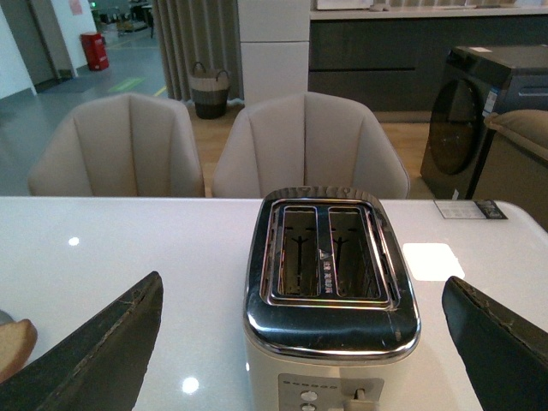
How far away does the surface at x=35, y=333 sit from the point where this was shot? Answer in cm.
The surface at x=35, y=333 sits about 43.3 cm away.
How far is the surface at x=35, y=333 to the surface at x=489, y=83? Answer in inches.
Estimated: 77.2 in.
